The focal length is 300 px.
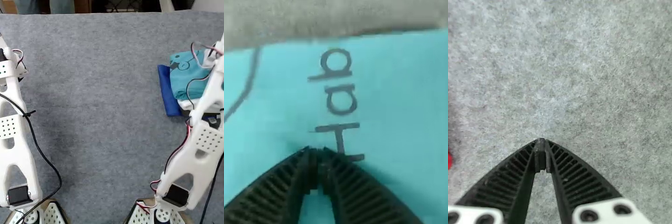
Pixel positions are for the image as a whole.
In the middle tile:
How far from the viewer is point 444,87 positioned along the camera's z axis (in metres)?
0.147

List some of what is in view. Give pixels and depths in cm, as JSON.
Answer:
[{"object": "teal shirt", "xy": [405, 94], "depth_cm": 14.8}]

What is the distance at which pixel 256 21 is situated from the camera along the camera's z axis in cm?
19.1

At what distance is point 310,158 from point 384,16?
0.115 metres

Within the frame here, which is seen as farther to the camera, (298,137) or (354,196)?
(298,137)

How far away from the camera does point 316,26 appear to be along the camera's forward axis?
194 millimetres

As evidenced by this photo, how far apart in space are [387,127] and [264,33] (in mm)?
101

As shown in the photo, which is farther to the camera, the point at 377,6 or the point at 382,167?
the point at 377,6

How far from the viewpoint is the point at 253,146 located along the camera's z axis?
5.82 inches

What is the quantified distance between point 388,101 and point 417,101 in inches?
0.54

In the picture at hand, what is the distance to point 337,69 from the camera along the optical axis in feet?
0.497

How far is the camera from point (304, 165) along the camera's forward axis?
0.395ft

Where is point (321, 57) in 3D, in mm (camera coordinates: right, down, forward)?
(-7, -27, 152)

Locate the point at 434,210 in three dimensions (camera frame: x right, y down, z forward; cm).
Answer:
(4.6, 4.5, 13.8)

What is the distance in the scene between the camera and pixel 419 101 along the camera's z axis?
147 mm

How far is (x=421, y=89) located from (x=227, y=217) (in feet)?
0.340

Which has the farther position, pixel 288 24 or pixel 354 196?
pixel 288 24

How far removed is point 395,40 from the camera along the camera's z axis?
151mm
